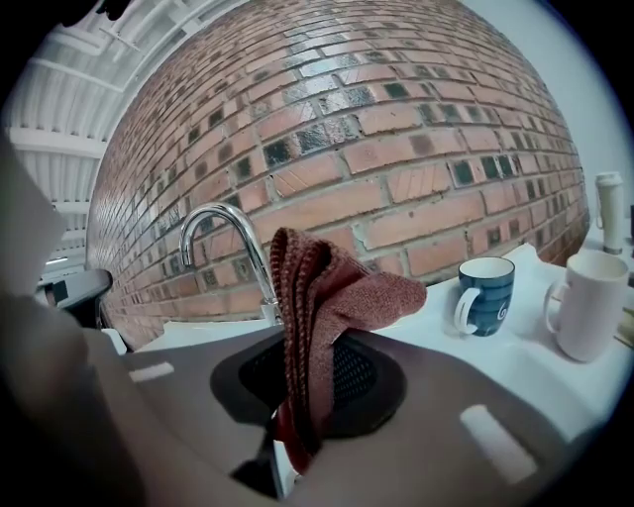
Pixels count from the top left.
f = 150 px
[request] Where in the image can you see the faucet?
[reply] 261,265
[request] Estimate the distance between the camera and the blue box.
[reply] Blue box not found.
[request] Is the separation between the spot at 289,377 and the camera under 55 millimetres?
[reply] No.
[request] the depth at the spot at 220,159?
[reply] 253 millimetres.
